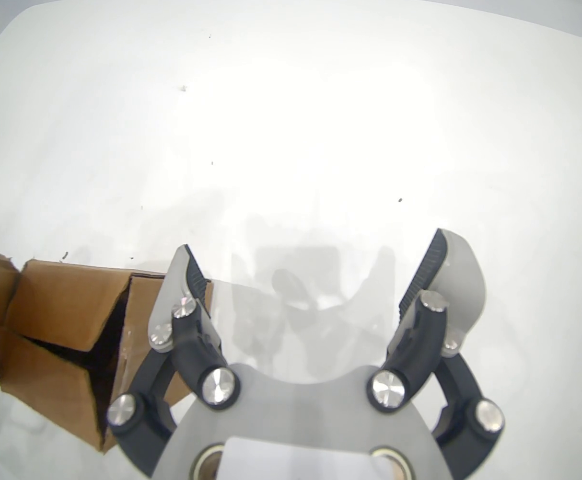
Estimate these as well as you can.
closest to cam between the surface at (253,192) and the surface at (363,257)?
The surface at (363,257) sits closer.

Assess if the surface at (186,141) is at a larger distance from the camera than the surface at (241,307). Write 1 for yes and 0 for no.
1

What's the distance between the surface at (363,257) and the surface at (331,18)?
Estimated: 26.8 centimeters.

